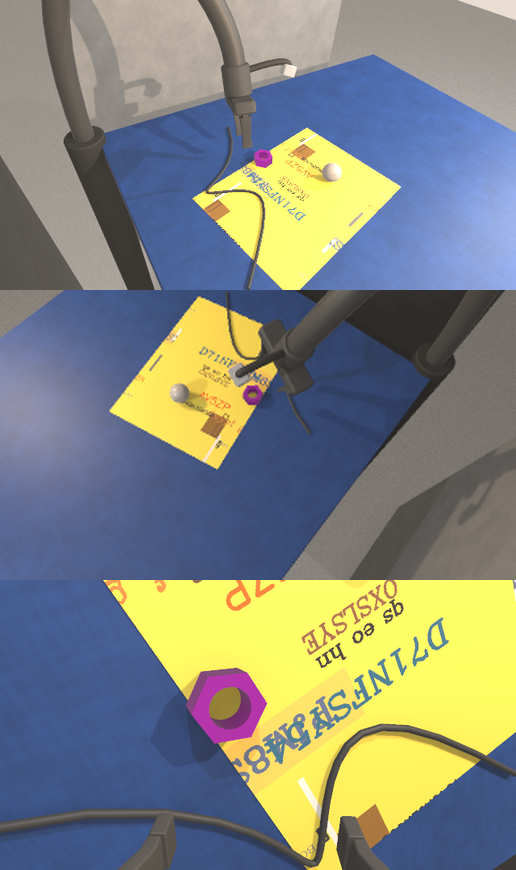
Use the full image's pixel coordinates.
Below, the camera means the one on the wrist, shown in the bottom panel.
(1) to point at the nut how must the gripper move in left right and up down
(in cm)
Solution: left by 0.8 / up by 3.7
(2) What is the projected distance from the fingertips to the nut along the approach direction, in cm?
Solution: 6.1
